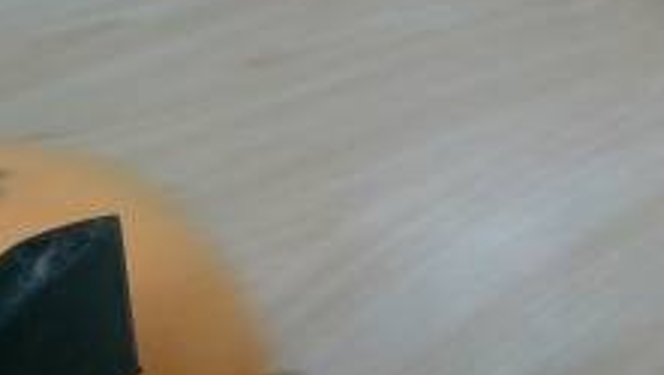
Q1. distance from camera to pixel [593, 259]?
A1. 23.4 cm.

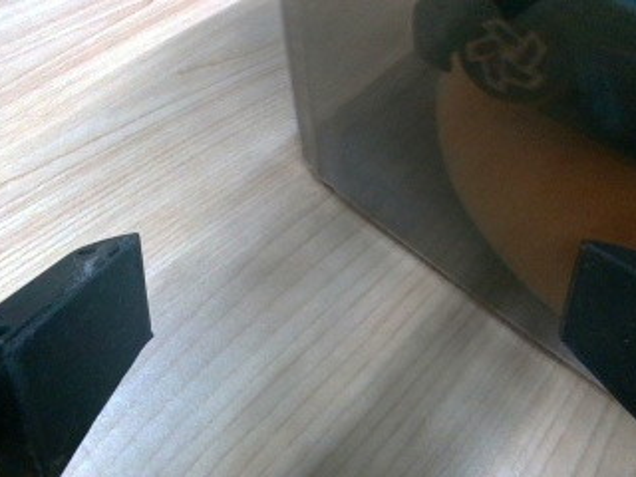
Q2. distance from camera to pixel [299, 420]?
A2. 13.3 cm.

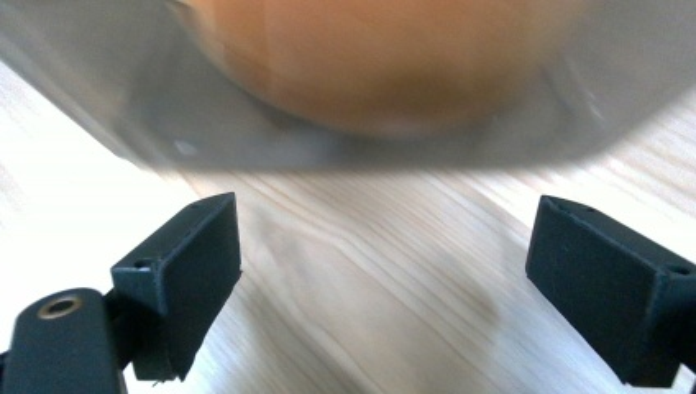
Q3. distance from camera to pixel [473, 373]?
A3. 10.1 cm.

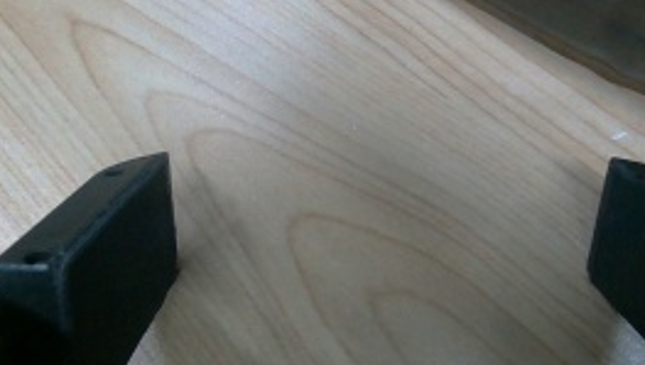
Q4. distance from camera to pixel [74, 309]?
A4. 6.1 cm.

